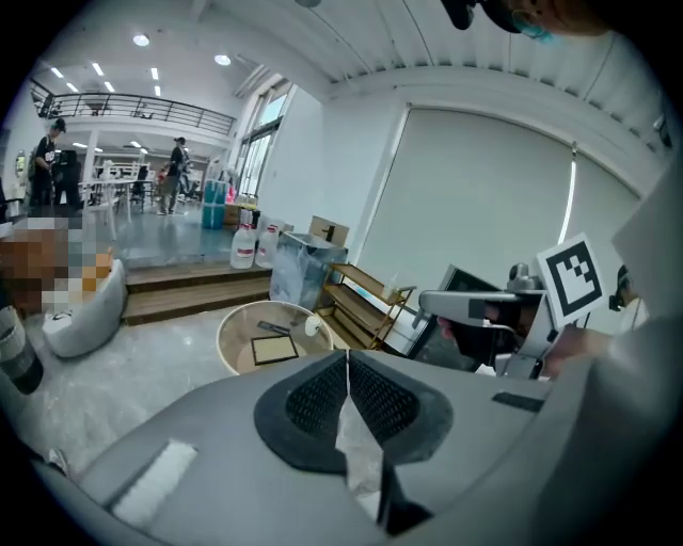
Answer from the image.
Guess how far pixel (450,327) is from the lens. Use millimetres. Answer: 165
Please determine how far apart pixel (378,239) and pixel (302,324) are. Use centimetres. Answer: 116.2
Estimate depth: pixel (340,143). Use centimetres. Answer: 160.1
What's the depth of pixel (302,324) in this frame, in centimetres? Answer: 104.3
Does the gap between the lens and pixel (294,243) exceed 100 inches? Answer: No
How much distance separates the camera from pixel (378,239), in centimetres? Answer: 169.6
